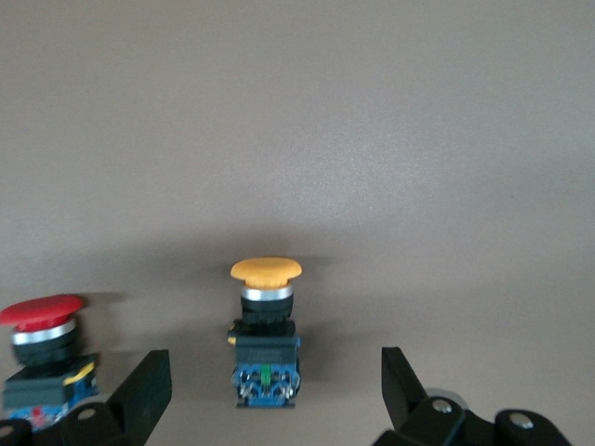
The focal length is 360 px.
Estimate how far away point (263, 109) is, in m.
0.22
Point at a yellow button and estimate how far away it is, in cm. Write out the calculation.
Position in the image: (267, 334)
Opposite edges: (264, 258), (264, 407)
Size in the image = 407 - 258 = 149 px
Actual size: about 8.2 cm
Distance from the camera = focal length * actual size / size in the image = 360 * 8.2 / 149 = 19.8 cm
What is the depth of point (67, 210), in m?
0.22
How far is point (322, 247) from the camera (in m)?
0.22
